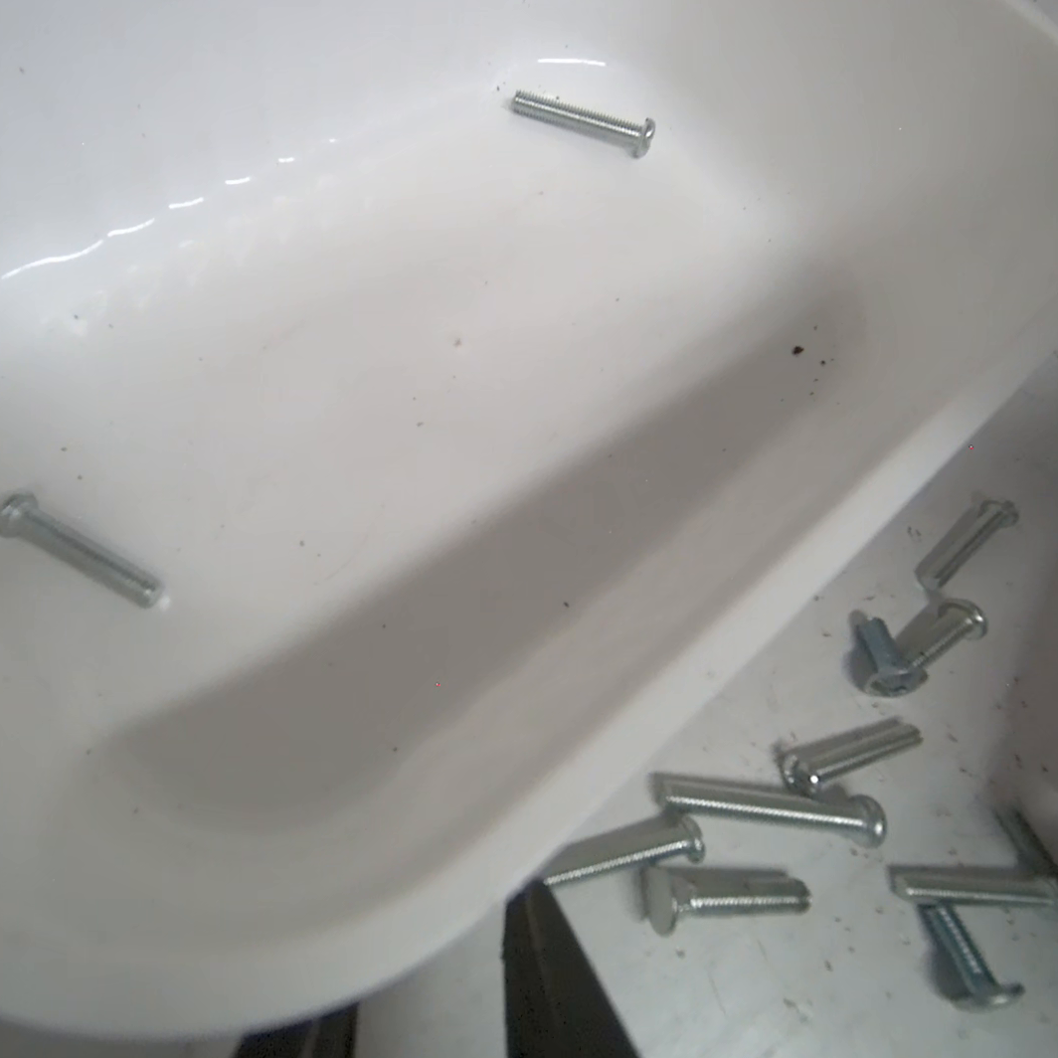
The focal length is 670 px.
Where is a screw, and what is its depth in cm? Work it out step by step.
Pixel: (544, 107)
Edges: (511, 109), (651, 140)
Span in the image = sqrt((651 - 511)^2 + (140 - 109)^2) = 143 px
Physical span ≈ 4.4 cm
Depth = focal length * physical span / span in the image = 670 * 4.4 / 143 = 20.6 cm
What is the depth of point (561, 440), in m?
0.163
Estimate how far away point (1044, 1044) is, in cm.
12.7
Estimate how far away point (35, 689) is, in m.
0.124
